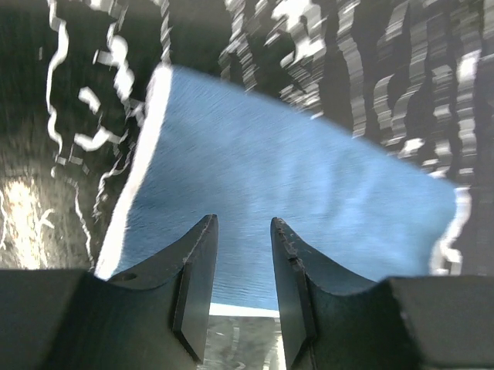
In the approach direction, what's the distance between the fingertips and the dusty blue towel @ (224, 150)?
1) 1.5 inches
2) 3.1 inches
1
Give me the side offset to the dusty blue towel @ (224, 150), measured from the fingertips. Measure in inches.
0.4 inches to the left.
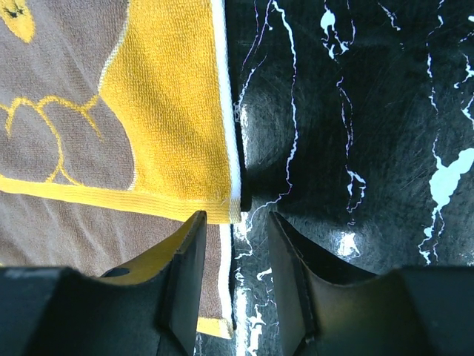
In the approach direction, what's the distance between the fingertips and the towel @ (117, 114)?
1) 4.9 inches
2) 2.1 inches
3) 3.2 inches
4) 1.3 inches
2
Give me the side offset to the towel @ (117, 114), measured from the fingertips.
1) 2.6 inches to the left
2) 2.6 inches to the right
1
